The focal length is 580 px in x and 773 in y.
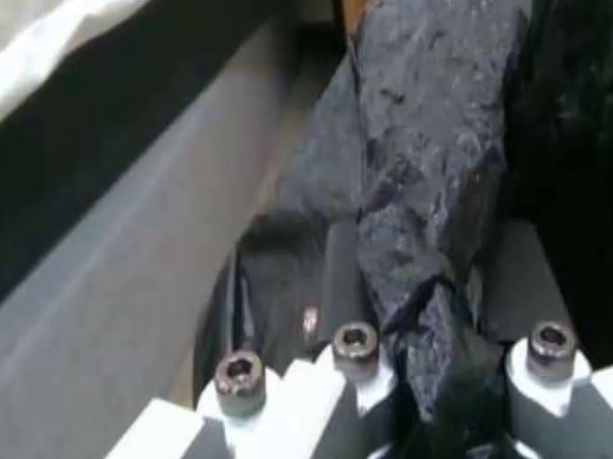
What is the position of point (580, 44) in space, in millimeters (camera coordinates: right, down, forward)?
(68, -35, 137)

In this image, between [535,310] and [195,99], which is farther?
[195,99]

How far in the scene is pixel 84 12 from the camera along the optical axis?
1.450 feet

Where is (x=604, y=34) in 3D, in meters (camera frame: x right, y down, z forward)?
(0.075, -0.037, 0.138)

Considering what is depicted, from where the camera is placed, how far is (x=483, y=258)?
10.9cm

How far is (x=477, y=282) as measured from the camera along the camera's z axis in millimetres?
105

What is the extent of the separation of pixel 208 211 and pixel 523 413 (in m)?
0.640

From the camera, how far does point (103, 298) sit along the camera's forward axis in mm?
534

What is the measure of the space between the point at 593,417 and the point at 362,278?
0.140ft

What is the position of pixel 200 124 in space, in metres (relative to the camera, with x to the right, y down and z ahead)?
(-0.121, -0.091, 0.687)

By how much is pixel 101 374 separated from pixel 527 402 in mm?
496

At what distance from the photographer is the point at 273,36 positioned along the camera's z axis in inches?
36.35

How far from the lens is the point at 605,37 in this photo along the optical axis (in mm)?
138

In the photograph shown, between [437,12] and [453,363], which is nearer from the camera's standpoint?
[453,363]

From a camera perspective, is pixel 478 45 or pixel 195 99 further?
pixel 195 99

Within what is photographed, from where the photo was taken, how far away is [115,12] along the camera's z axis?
0.472 metres

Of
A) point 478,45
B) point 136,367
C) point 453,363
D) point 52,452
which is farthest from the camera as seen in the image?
point 136,367

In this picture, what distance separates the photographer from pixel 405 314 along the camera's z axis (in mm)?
94

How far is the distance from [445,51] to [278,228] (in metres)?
0.055

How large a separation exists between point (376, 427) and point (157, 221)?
0.540 meters

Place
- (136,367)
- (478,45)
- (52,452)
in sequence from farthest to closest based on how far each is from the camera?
(136,367) > (52,452) > (478,45)

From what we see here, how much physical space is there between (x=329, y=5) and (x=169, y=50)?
61.7 centimetres

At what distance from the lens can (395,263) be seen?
0.326ft
